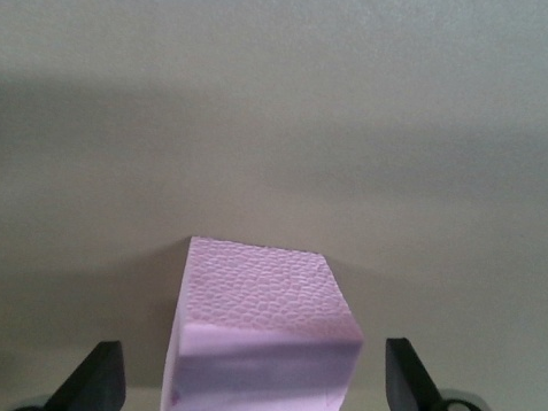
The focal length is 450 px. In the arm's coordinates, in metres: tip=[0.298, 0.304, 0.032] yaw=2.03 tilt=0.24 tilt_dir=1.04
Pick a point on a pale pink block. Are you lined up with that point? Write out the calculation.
Pale pink block: pixel (260, 354)
Spot straight below the gripper: (256, 344)
Gap right in the image ≈ 0.000 m
Gap up in the image ≈ 0.018 m (measured parallel to the ground, though from here the point appears below the landing spot)
Image right, in the arm's axes = (cos(yaw), sin(yaw)) = (cos(2.03), sin(2.03)) = (-0.443, 0.896)
Image up, in the arm's axes = (-sin(yaw), cos(yaw)) = (-0.896, -0.443)
Move = gap right * image right + gap up * image up = 0.000 * (-0.443, 0.896) + 0.018 * (-0.896, -0.443) = (-0.016, -0.008) m
New position = tip + move = (0.298, 0.304) + (-0.016, -0.008) = (0.282, 0.296) m
Distance to move = sqrt((-0.016)^2 + (-0.008)^2) = 0.018 m
Lined up (within 0.02 m)? 0.018 < 0.02, so yes
